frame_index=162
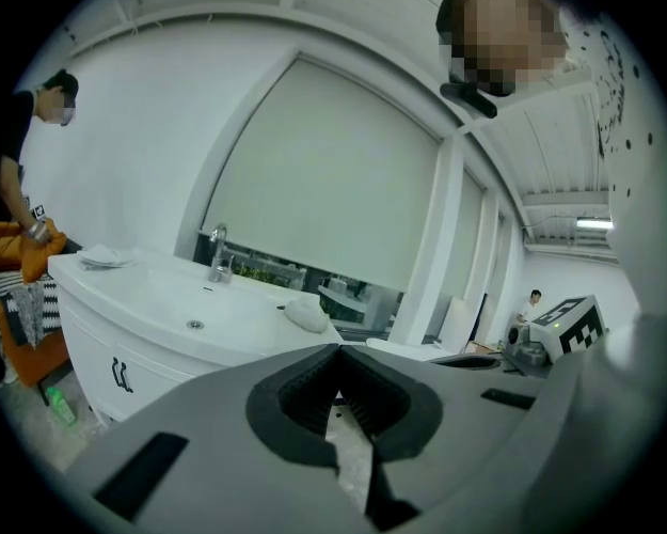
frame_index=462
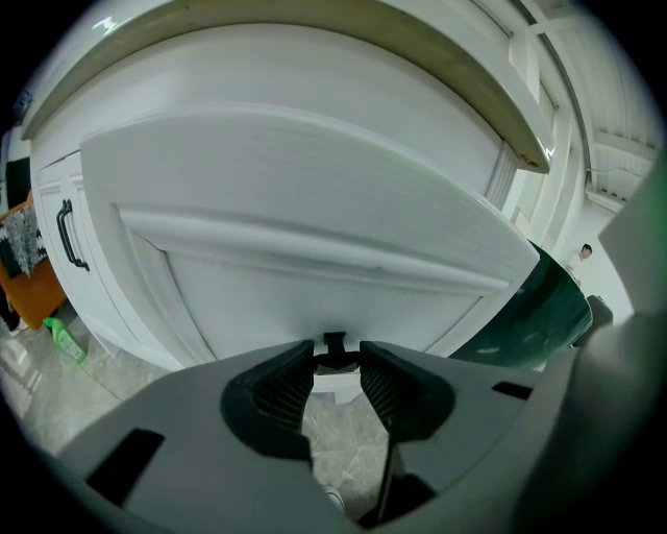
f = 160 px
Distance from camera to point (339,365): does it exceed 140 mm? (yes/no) No.
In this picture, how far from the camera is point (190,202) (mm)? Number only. 46
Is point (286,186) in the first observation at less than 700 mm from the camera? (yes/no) No.
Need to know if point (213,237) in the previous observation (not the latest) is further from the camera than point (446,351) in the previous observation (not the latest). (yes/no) No.
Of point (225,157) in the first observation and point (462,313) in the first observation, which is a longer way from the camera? point (462,313) in the first observation
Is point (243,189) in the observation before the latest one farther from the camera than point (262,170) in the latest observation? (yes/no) Yes.
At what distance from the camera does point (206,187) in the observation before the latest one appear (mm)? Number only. 692
